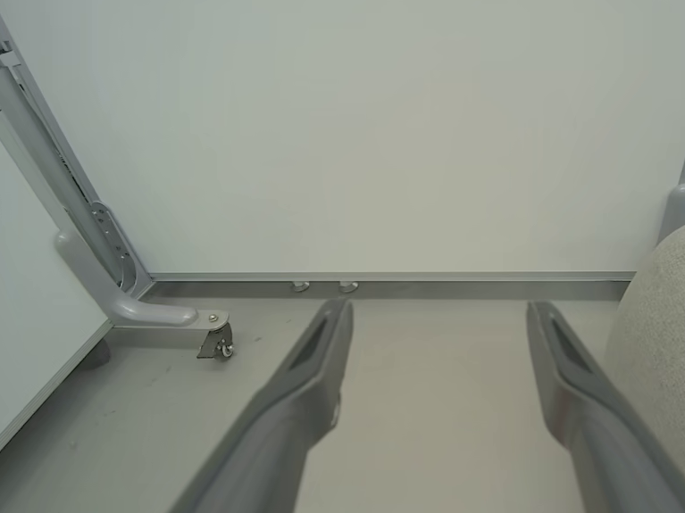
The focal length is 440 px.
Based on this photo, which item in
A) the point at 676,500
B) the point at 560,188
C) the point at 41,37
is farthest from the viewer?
the point at 41,37

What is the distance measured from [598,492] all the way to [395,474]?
1.803 feet

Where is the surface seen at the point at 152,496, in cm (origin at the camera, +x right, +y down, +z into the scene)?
(-25.1, 32.1, 61.4)

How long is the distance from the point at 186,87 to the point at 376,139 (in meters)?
0.280

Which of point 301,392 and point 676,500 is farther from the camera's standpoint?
point 301,392

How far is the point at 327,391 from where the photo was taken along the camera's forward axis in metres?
0.088

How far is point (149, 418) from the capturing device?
72.8 centimetres

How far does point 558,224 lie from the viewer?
0.632m

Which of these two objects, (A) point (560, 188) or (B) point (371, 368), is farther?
(B) point (371, 368)

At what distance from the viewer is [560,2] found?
481 mm

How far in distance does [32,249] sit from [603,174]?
0.822 m

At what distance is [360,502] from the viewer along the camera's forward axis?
0.532 metres

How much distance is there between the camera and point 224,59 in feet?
2.088

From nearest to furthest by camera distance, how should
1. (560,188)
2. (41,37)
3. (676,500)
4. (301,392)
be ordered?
(676,500) < (301,392) < (560,188) < (41,37)

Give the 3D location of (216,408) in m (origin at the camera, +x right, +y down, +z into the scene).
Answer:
(-0.192, 0.237, 0.713)

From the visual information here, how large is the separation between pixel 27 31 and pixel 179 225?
0.338 m

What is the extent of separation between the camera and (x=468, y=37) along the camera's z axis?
20.92 inches

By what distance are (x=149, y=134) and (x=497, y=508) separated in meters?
0.728

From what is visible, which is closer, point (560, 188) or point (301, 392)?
point (301, 392)

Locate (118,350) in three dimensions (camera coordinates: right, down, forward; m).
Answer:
(-0.410, 0.176, 0.884)

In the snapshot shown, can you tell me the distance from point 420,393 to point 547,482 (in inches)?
8.53

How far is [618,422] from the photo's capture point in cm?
6.5

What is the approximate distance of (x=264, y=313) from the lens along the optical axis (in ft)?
2.901
